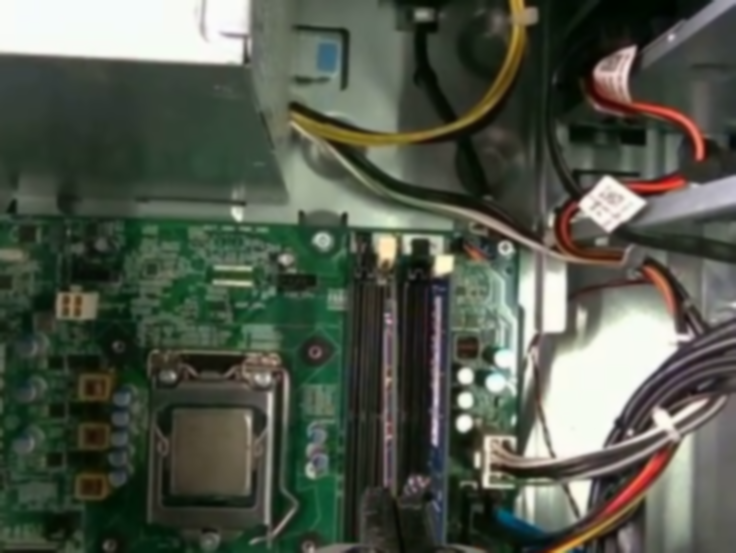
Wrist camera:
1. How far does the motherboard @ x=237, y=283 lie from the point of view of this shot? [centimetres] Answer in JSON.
{"answer_cm": 23.6}
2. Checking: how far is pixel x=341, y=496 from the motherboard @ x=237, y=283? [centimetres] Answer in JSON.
{"answer_cm": 9.2}
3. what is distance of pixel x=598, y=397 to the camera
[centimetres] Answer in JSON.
{"answer_cm": 26.2}
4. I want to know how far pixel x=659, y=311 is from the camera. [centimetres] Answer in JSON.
{"answer_cm": 26.5}
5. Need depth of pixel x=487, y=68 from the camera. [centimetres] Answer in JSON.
{"answer_cm": 25.9}
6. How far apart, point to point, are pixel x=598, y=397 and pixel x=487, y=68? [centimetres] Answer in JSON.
{"answer_cm": 14.8}
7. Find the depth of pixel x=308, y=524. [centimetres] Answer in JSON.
{"answer_cm": 23.5}
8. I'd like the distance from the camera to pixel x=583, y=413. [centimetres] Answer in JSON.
{"answer_cm": 26.0}
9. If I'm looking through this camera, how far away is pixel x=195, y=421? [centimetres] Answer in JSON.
{"answer_cm": 22.7}
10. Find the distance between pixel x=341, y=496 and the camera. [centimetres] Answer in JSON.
{"answer_cm": 23.6}
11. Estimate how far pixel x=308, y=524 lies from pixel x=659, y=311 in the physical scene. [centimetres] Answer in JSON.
{"answer_cm": 17.3}
